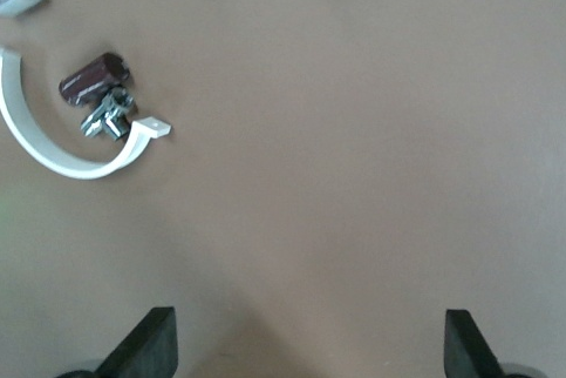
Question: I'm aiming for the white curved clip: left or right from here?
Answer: left

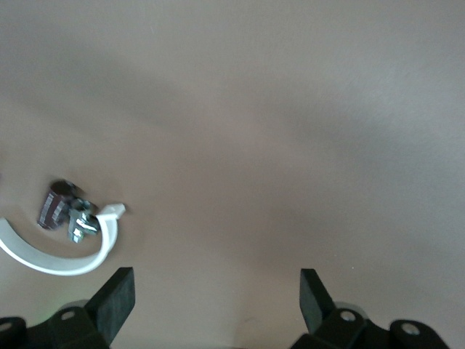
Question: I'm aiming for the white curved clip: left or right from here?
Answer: left

